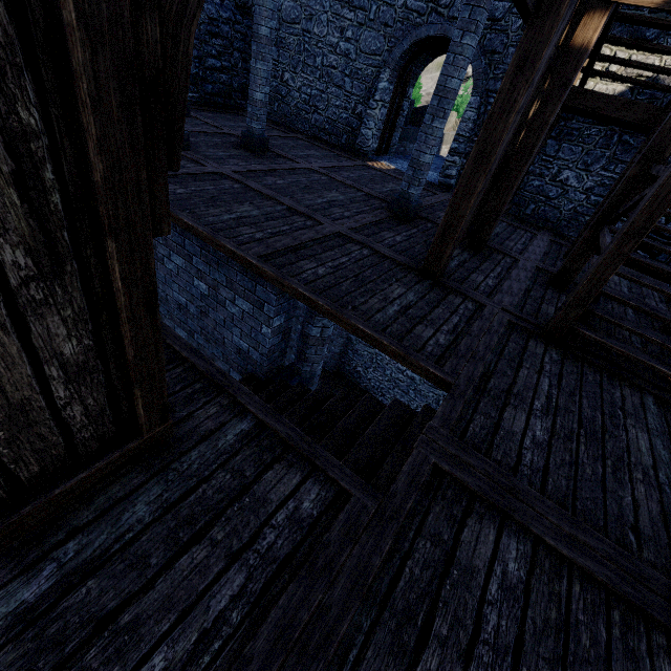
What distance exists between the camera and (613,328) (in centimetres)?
541

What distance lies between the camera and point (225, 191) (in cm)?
607

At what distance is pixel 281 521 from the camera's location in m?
1.98

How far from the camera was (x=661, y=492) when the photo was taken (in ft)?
9.50

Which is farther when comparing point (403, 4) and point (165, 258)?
point (403, 4)

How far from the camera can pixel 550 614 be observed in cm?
193

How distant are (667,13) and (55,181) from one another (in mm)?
12261

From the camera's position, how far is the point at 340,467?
230 cm

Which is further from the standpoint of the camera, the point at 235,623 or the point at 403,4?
the point at 403,4

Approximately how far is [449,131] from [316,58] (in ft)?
33.0

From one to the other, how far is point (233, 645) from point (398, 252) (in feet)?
17.5

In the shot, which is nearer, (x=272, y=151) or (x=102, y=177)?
(x=102, y=177)

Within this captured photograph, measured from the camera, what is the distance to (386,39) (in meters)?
10.6

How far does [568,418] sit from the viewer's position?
11.0 ft

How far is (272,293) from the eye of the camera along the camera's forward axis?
14.4 feet

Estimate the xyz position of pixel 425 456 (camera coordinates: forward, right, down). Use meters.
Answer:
(2.54, 0.68, 0.92)

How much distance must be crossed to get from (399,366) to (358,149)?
29.6 ft

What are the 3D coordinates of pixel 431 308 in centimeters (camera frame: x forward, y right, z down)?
(447, 128, -36)

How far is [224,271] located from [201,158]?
394cm

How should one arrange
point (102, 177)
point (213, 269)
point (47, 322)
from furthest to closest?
point (213, 269) → point (47, 322) → point (102, 177)

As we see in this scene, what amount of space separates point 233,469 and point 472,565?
1.59 m

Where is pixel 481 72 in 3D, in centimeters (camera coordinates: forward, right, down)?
(949, 414, -743)

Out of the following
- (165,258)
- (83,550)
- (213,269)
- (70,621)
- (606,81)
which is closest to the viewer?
(70,621)
